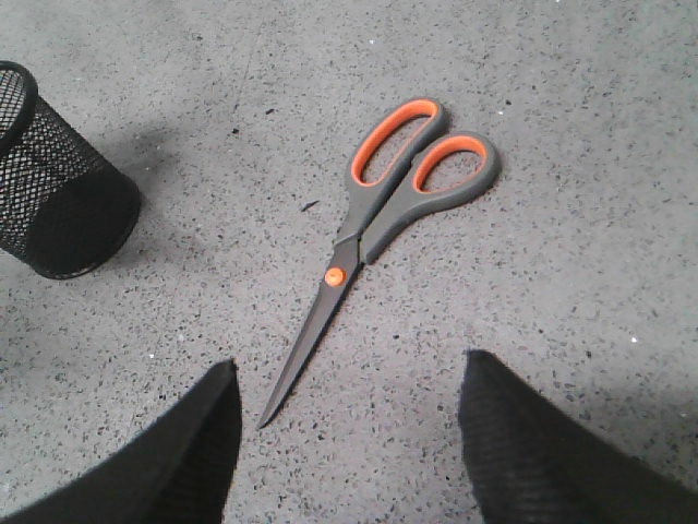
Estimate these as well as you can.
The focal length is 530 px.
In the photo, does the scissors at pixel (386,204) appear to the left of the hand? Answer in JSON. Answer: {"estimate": false}
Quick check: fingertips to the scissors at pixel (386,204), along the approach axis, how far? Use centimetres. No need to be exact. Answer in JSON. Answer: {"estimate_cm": 18}
